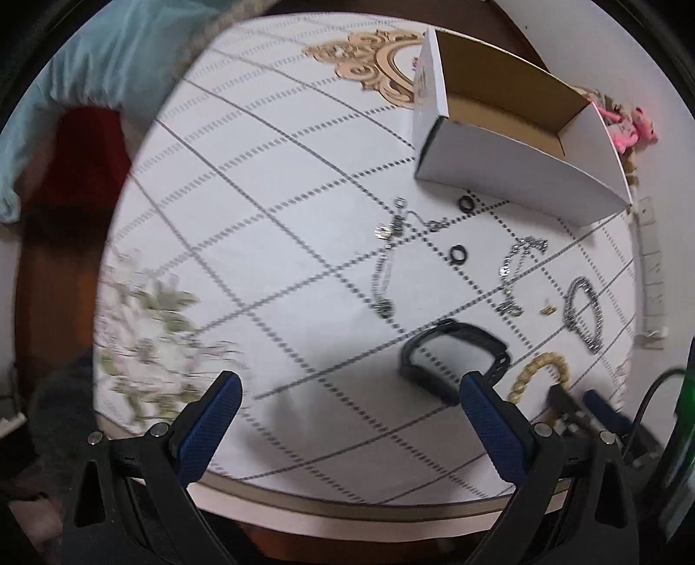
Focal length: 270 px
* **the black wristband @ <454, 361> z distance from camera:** 154 mm
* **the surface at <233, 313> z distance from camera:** 155 mm
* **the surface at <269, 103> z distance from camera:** 172 mm
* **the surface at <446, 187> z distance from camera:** 165 mm
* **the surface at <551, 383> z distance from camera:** 152 mm
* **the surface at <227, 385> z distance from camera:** 95 mm
